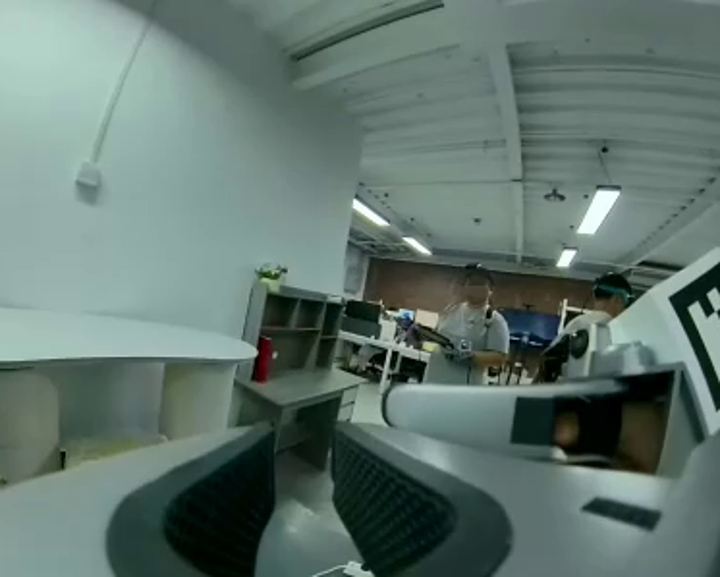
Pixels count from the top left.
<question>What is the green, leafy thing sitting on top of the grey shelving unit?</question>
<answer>It is a small potted plant.</answer>
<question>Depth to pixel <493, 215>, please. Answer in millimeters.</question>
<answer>3886 millimeters.</answer>
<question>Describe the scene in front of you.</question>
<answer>You are in a large indoor workspace with pale walls, a white ceiling and long strip lights. A desk with shelves stands near the wall on the left, and a curved white surface is at the far left. Two people are further back on the right, with more desks and equipment behind them.</answer>
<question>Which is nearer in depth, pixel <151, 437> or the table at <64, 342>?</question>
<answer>The table at <64, 342>.</answer>
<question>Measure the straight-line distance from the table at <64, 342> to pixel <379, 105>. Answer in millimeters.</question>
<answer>2563 millimeters.</answer>
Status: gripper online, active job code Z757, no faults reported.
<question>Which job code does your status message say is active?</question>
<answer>Job code Z757.</answer>
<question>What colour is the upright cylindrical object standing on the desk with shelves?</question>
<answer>It is red.</answer>
